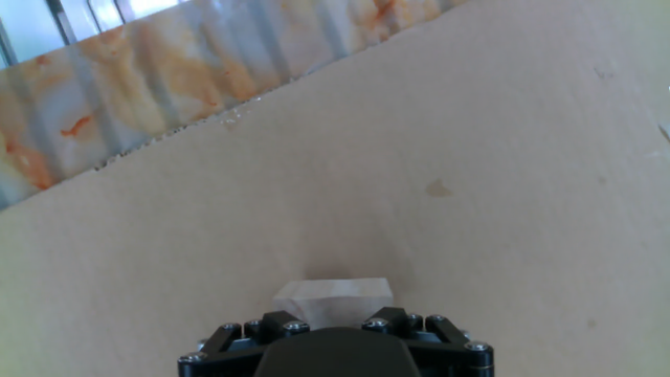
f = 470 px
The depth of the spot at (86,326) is 0.292 metres.
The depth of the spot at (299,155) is 0.307 metres.
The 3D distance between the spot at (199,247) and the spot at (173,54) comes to 0.127 metres.
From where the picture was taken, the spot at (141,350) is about 0.294 metres away.
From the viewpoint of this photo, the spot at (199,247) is 0.299 metres away.
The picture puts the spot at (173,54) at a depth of 0.311 metres.
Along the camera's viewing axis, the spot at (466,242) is 0.310 metres out.
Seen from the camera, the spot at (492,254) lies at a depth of 0.310 metres.
